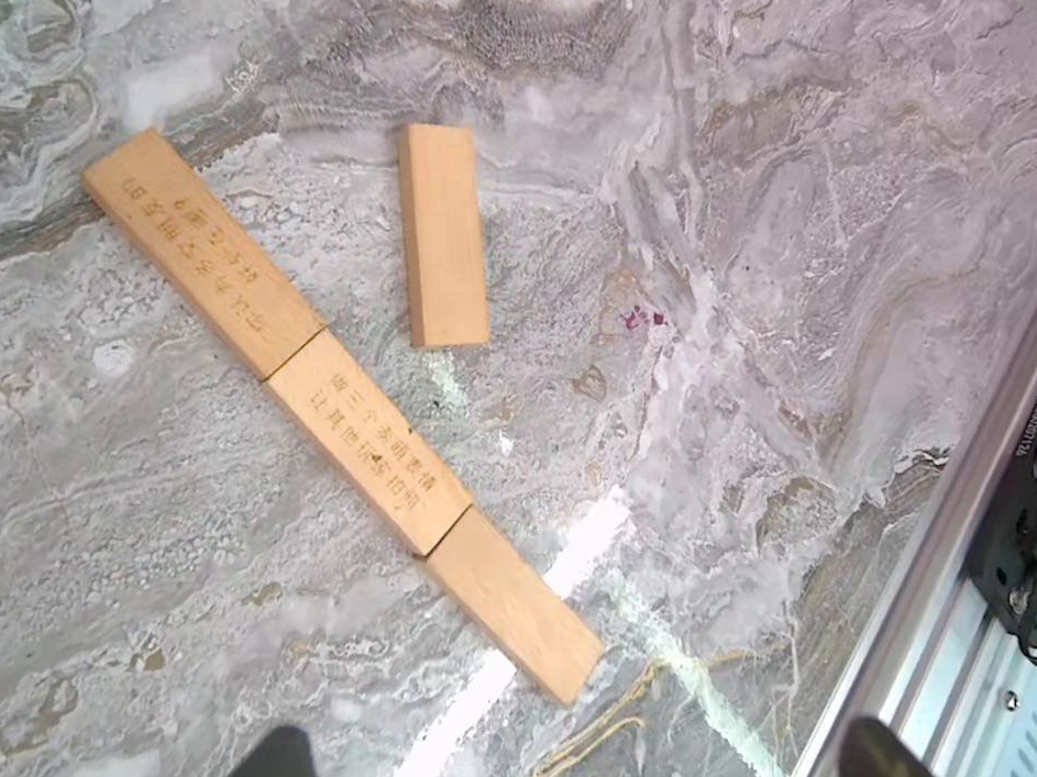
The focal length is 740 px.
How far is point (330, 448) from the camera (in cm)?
23.7
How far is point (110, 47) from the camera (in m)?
0.231
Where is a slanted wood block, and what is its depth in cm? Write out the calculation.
Position in the image: (173, 218)
Opposite edges: (171, 279), (235, 221)
Apparent span = √((235 − 171)² + (279 − 221)²) = 86 px
Physical span ≈ 2.5 cm
Distance from the camera = focal length × physical span / apparent span = 740 × 2.5 / 86 = 21.5 cm
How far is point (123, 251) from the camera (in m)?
0.227
